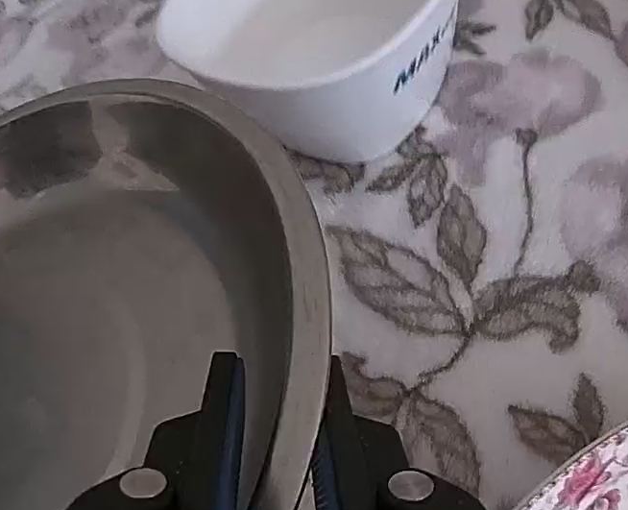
Pixel (98, 40): more than 50 centimetres from the lens or not? Return a boolean. false
What's the straight distance from pixel (284, 25) over to pixel (453, 11)? 9.4 centimetres
Give the depth of pixel (284, 25) relative to the camera. 26.2 centimetres
Which is the far one, pixel (453, 11) or pixel (195, 336)? pixel (453, 11)
From where this photo was taken, how far away is pixel (145, 498)? 7.4 centimetres
What's the distance to pixel (112, 317) from the camera position? 17.9 centimetres
